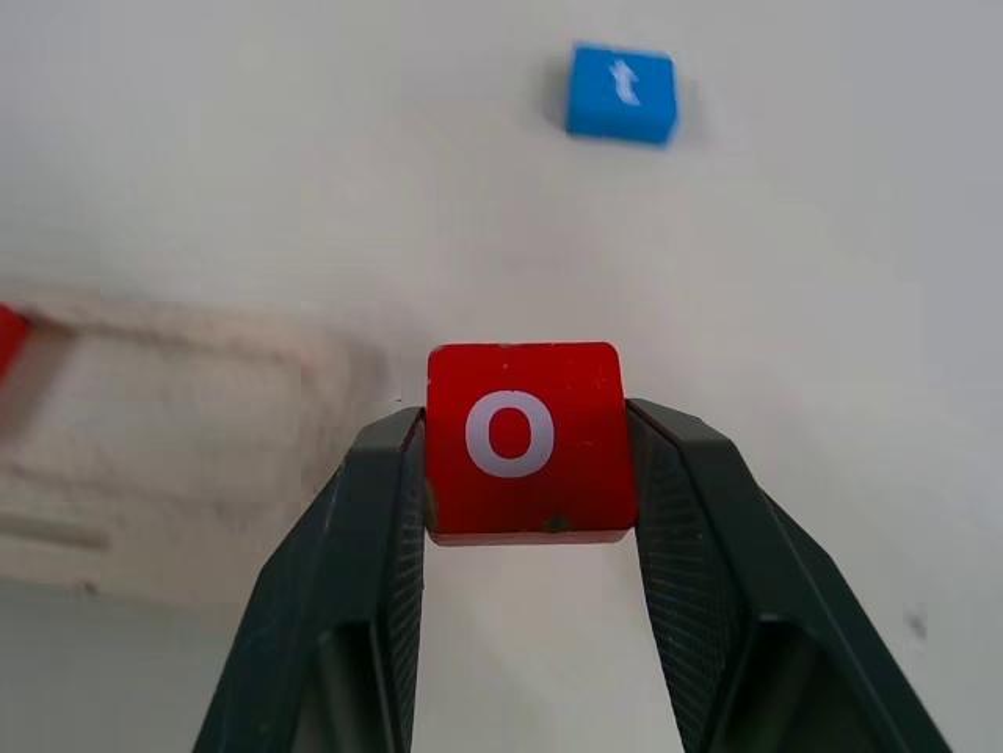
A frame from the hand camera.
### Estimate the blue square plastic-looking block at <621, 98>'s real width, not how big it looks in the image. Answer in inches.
It's about 1 in across.

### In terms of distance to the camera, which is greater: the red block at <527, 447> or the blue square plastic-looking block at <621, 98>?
I'd go with the blue square plastic-looking block.

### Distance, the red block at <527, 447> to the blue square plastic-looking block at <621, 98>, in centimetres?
About 11 cm.

